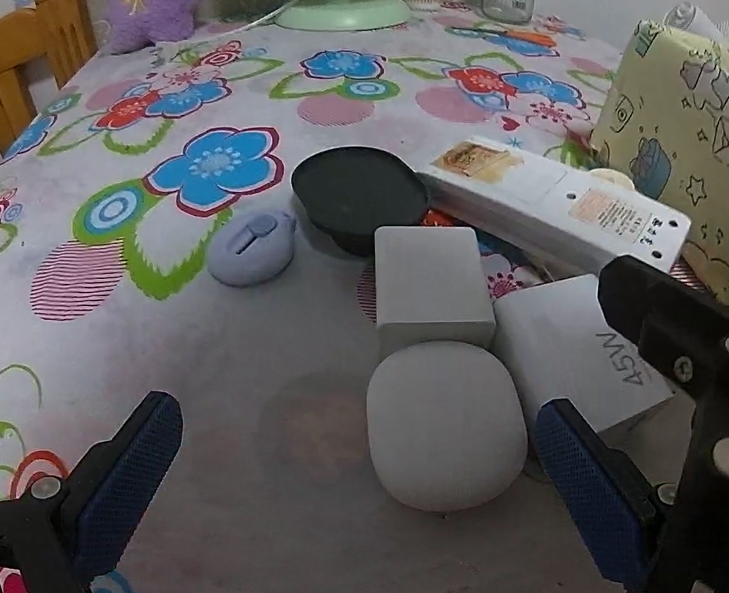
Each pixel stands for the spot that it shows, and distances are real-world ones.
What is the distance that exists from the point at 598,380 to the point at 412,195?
11.2cm

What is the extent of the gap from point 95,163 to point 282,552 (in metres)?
0.27

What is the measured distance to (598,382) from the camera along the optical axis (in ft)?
0.38

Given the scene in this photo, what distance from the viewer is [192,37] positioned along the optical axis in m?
0.45

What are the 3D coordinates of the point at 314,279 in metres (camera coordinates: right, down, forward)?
(-0.020, -0.007, 0.179)

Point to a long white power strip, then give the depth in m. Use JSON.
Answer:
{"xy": [558, 208], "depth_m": 0.159}

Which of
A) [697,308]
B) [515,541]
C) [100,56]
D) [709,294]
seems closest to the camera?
[697,308]

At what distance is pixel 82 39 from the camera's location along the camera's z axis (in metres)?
0.44

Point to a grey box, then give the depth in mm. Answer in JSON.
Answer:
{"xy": [433, 282], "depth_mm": 146}

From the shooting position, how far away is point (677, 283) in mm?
76

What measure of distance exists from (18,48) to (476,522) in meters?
0.75

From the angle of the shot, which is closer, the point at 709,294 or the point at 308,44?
the point at 709,294

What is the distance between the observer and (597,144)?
8.69 inches

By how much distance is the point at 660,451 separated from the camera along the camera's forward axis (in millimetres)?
123

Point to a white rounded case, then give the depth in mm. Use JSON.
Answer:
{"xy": [447, 427], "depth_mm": 114}

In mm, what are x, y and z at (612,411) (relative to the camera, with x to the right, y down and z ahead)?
(72, 34, 110)

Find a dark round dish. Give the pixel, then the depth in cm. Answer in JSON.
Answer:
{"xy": [360, 193], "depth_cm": 19.2}

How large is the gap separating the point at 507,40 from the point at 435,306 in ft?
1.41

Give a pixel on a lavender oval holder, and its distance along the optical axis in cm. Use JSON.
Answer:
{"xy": [255, 247], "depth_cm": 17.8}

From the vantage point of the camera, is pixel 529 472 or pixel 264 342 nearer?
pixel 529 472

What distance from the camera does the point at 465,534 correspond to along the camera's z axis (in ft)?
0.37

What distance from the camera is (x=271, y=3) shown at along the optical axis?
1.712ft

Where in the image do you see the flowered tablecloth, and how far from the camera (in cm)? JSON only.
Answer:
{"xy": [223, 394], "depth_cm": 14.4}
